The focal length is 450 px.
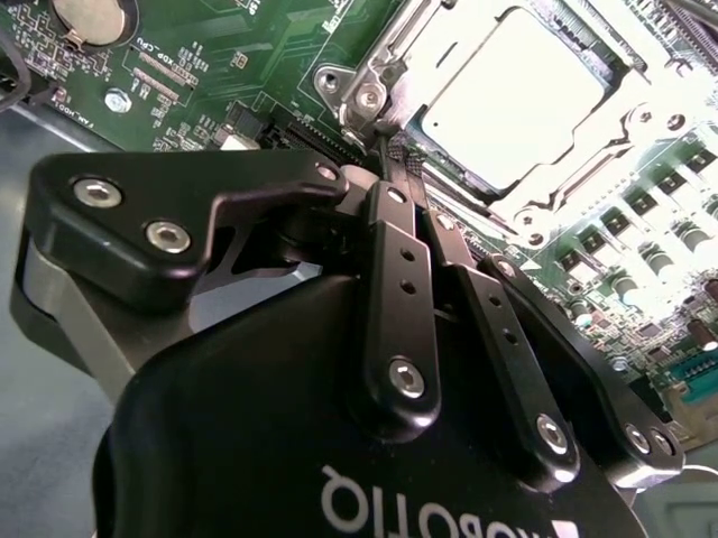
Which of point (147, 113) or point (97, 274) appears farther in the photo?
point (147, 113)

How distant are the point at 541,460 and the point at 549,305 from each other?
0.058m

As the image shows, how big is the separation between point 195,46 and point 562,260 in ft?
0.489

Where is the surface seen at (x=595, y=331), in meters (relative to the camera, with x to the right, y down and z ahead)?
(0.105, 0.028, 0.194)

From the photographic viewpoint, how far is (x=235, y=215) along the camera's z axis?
0.095 metres

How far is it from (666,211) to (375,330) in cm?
13.4

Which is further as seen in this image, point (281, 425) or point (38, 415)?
point (38, 415)

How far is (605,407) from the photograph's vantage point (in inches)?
3.70

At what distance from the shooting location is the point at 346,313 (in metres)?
0.089

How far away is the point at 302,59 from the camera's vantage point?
5.29 inches

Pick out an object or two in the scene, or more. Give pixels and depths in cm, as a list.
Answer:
- cpu cover (565,184): 14.9 cm

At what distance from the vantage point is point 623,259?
16.9 centimetres

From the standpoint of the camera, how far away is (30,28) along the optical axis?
0.131 metres

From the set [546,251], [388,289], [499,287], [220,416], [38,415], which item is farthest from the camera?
[38,415]

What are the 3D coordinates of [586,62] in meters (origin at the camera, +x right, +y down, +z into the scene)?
(0.066, -0.059, 0.126)

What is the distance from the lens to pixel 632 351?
200 mm

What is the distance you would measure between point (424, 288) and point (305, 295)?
25 mm

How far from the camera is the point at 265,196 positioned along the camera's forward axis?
0.098 metres
